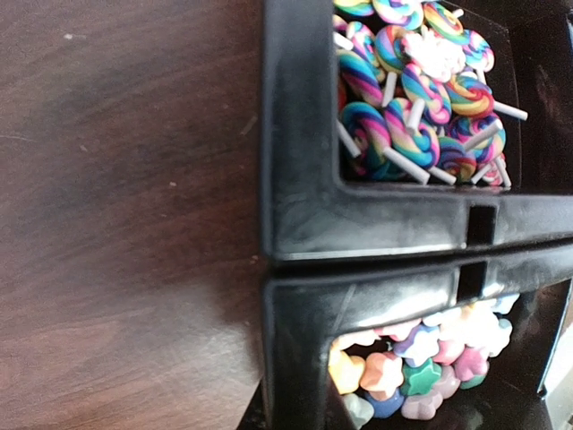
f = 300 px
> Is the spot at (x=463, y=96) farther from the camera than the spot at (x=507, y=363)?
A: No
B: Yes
A: No
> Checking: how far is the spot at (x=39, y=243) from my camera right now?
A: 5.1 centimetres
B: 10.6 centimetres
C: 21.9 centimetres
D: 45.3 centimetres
B: 10.6 centimetres
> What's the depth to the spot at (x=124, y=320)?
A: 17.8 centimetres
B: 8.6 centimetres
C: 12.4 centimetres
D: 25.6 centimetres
C: 12.4 centimetres
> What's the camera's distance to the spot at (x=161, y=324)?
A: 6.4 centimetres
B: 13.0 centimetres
B: 13.0 centimetres
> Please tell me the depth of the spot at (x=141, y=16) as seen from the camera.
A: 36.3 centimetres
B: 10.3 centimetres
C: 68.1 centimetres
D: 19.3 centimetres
B: 10.3 centimetres
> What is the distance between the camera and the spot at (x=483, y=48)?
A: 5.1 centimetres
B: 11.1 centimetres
B: 11.1 centimetres
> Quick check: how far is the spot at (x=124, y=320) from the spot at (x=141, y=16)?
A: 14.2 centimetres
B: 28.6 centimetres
A: 14.2 centimetres
